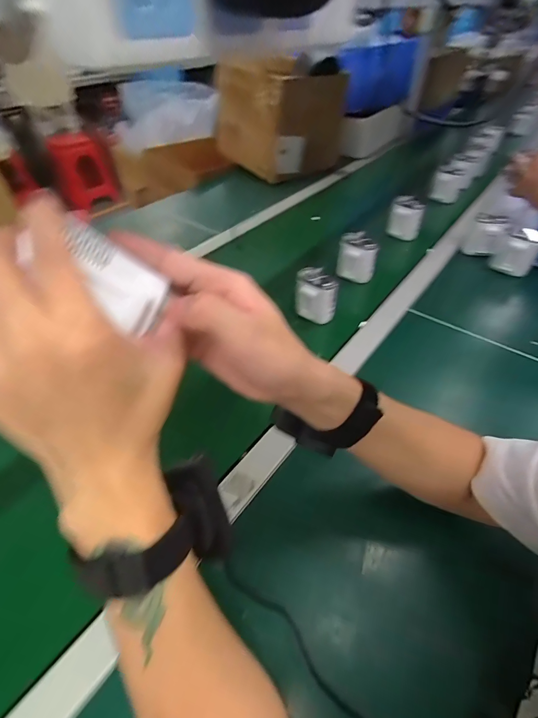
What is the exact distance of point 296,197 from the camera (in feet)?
3.345

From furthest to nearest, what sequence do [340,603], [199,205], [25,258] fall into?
[199,205] → [340,603] → [25,258]

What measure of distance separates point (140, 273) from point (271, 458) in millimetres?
287

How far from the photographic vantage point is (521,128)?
1.306 metres

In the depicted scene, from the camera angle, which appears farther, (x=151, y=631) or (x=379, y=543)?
(x=379, y=543)

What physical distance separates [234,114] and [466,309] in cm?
80.9

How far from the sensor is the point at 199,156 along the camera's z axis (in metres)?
1.213

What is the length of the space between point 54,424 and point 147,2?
0.564ft

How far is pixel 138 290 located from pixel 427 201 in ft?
3.339

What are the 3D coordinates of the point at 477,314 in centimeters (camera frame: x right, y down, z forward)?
(43.6, -9.3, 71.9)

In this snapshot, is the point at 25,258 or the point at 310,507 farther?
the point at 310,507

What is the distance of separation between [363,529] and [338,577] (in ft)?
0.189

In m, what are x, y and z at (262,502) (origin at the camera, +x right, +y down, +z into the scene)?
(-0.007, 0.171, 0.410)

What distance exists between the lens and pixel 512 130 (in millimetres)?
1308

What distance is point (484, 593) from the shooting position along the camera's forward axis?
34.0cm

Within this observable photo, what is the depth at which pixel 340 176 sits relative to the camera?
3.533 ft

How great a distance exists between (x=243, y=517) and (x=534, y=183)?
945mm

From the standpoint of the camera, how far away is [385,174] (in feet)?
3.751

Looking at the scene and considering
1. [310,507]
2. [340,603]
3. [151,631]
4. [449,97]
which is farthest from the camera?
[449,97]

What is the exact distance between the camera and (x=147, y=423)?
0.189m

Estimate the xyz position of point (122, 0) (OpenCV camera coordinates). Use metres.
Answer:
(-0.047, -0.114, 0.109)

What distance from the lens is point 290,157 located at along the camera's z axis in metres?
1.050

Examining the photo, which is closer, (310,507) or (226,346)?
(226,346)
